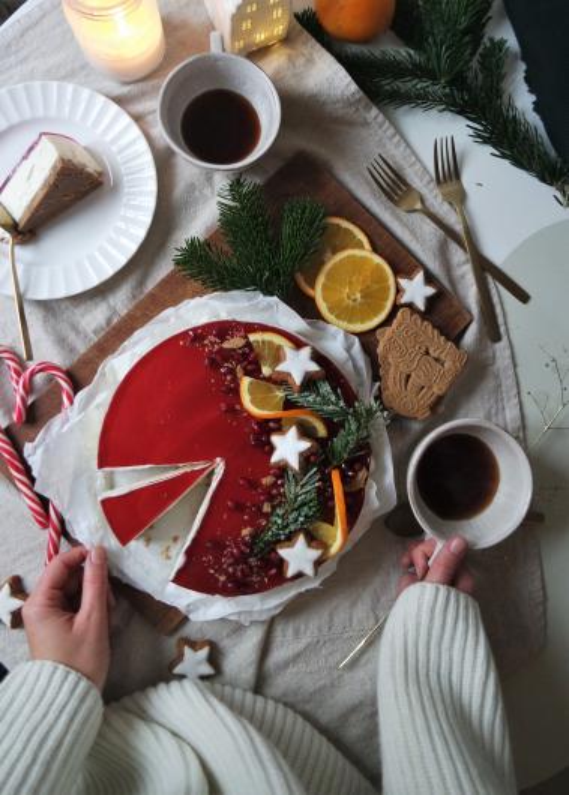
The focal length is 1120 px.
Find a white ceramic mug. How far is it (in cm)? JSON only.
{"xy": [502, 500], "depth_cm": 87.5}
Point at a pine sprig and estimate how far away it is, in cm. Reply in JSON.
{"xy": [254, 242], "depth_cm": 86.2}
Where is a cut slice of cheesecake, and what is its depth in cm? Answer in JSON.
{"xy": [149, 500], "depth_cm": 85.8}
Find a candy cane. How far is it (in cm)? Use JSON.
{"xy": [27, 387], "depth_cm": 87.5}
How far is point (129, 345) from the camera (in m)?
0.879
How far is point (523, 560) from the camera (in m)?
0.912
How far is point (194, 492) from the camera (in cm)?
87.8
